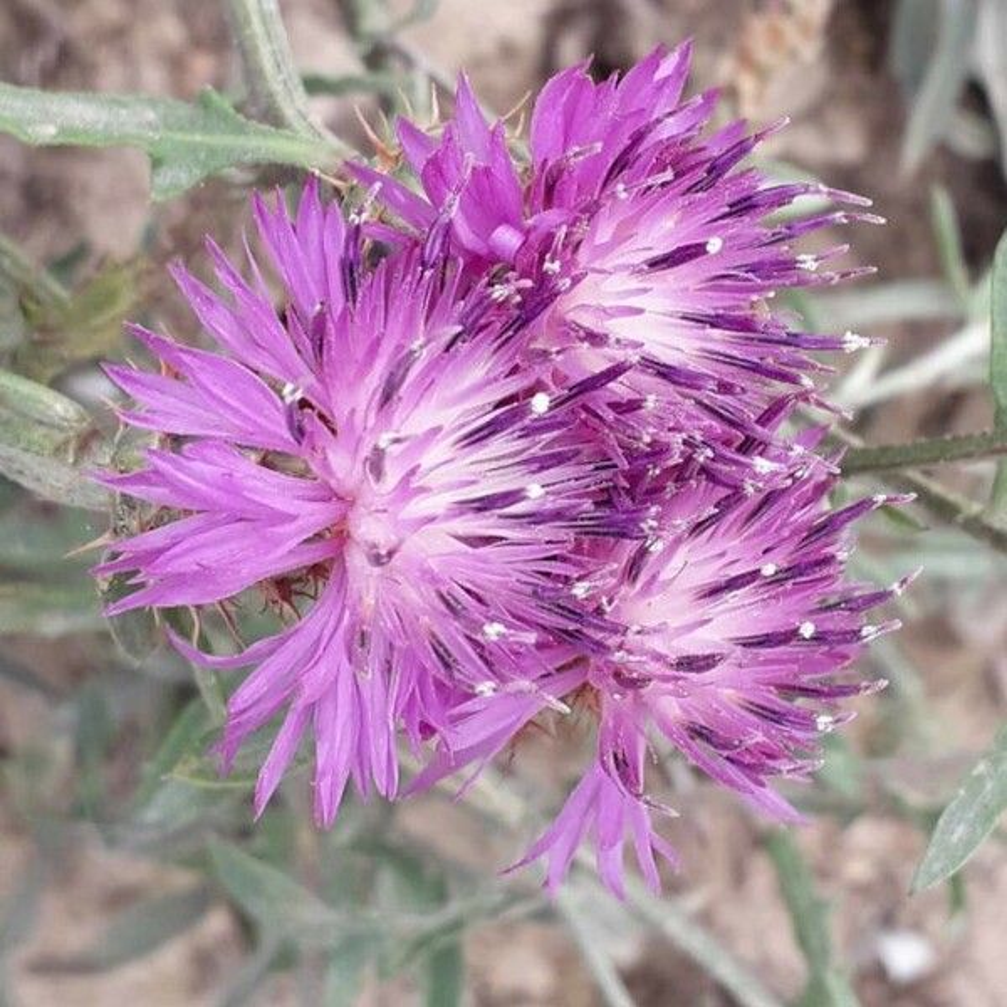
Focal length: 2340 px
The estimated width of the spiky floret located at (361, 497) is 31 millimeters.
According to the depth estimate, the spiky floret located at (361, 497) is 122 millimeters from the camera.
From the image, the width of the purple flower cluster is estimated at 43 millimeters.
